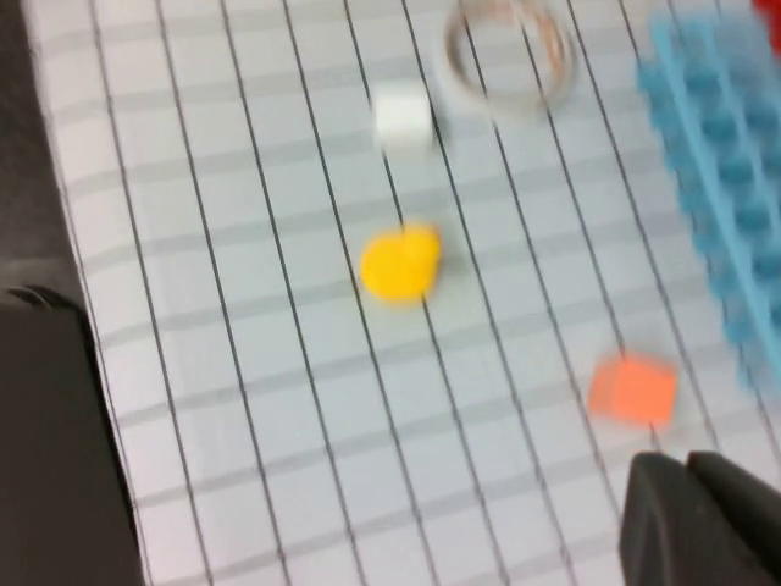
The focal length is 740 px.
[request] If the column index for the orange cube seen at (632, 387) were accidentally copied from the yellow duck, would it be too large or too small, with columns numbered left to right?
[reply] too small
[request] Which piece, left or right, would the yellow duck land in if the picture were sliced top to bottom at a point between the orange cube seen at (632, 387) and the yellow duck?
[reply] left
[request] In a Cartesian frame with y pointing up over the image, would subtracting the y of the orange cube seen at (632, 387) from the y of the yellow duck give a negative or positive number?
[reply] positive
